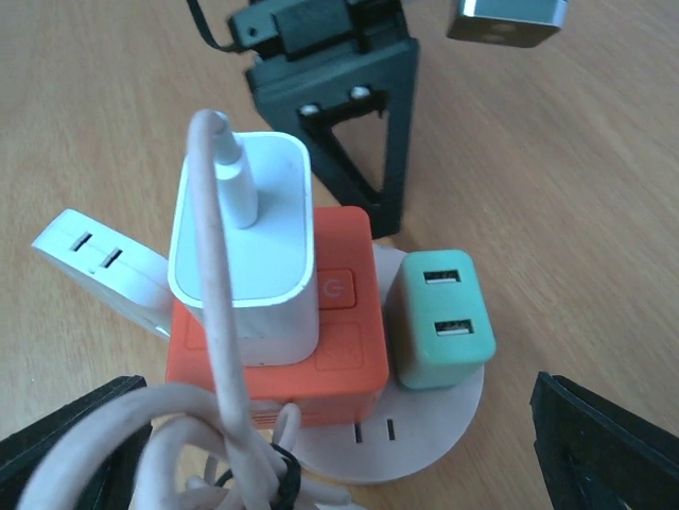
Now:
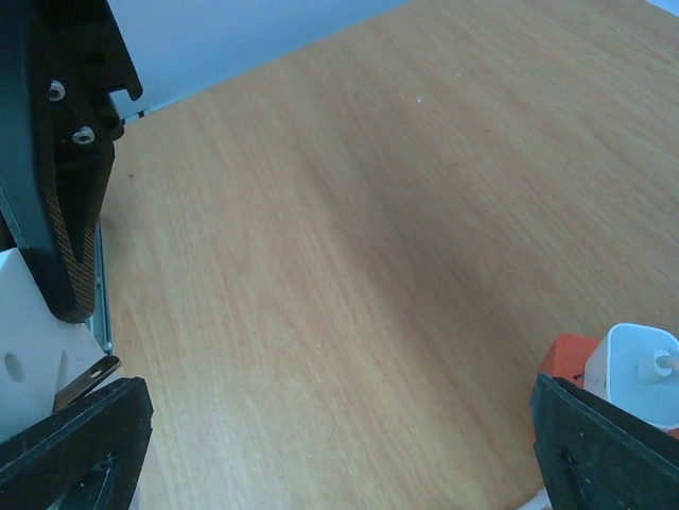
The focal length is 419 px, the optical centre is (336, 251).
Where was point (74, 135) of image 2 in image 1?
moved
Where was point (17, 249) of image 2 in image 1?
moved
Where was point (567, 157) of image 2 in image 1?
[471, 50]
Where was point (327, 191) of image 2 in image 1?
[164, 42]
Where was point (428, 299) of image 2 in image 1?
hidden
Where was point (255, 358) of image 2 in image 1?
out of view
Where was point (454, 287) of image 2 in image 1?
hidden
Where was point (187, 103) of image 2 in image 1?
out of view
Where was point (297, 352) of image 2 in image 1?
hidden
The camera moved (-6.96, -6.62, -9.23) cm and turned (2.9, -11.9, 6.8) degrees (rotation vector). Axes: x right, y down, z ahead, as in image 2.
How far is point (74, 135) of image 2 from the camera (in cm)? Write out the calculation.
Match in image 1: it moved, so can't triangulate
Depth by eye ≈ 13.7 cm
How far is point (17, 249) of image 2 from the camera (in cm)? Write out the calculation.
Match in image 1: it moved, so can't triangulate
Depth by eye ≈ 10.1 cm
